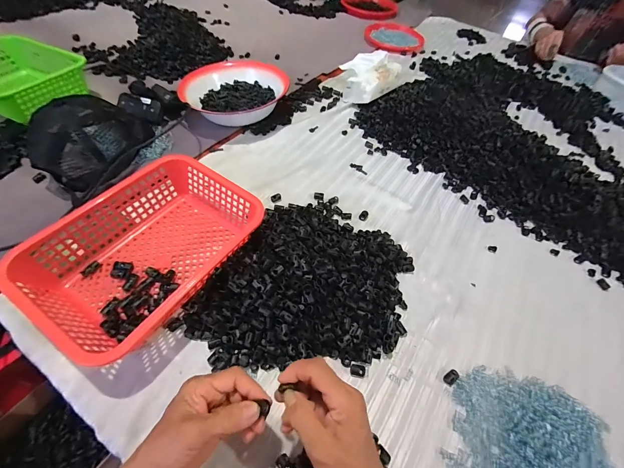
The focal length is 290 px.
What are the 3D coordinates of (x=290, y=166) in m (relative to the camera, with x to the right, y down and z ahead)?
(-0.047, -0.146, 0.629)

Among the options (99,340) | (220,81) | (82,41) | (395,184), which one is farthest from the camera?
(82,41)

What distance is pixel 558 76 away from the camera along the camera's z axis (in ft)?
3.289

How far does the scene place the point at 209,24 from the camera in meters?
1.046

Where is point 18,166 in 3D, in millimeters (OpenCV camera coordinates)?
(-556, -128, 549)

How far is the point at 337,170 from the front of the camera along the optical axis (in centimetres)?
63.6

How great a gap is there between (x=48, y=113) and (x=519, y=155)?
0.906 meters

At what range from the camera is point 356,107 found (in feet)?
2.526

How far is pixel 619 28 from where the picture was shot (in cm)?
103.3

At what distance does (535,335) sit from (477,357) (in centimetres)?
12.4

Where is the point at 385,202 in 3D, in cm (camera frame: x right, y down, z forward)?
(14.8, -6.3, 58.6)

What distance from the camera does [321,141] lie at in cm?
69.0

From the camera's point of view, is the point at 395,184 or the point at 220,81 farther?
the point at 220,81

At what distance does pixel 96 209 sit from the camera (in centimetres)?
43.5

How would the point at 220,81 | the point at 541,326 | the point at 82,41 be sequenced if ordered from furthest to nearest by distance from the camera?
the point at 82,41 → the point at 220,81 → the point at 541,326

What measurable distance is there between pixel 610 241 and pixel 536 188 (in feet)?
0.505

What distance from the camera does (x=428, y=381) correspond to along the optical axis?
1.311ft

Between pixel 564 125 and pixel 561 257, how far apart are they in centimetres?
50.4

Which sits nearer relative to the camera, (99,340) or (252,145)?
(99,340)

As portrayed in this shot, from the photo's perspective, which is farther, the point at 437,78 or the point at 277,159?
the point at 437,78

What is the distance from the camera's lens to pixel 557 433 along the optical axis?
36.2 cm

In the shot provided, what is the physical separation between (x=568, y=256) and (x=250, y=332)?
0.594 m

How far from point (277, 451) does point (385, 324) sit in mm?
209
